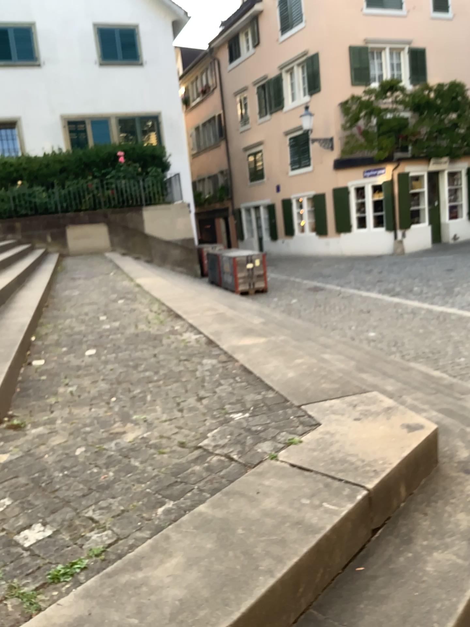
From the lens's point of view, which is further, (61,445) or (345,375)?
(345,375)

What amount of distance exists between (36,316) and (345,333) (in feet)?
8.26

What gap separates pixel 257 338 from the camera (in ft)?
10.00

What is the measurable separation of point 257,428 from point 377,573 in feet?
2.13

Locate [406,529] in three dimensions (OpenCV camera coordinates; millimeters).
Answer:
(481, 620, 1468)

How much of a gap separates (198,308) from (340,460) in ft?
8.47

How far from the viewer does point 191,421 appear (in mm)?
1988

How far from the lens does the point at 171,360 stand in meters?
2.83

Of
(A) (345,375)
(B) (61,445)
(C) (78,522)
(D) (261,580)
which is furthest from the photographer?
(A) (345,375)

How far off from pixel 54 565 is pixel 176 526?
301 millimetres

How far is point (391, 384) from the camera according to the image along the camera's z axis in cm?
244

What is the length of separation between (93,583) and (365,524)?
27.8 inches

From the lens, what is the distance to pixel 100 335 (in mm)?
3480

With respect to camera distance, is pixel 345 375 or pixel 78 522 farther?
pixel 345 375

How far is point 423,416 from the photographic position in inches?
73.3

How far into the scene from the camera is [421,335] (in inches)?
186

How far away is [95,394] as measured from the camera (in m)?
2.38

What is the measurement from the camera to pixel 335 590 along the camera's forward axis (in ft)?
4.19

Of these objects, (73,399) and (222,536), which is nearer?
(222,536)

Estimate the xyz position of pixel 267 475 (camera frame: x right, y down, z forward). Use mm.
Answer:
(96, 489, 1530)

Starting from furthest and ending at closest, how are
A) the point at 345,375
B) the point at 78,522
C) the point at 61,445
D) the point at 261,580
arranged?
the point at 345,375 > the point at 61,445 > the point at 78,522 > the point at 261,580

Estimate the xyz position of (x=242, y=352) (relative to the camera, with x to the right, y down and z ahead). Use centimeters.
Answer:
(4, 24, 278)

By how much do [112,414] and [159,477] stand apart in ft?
1.98
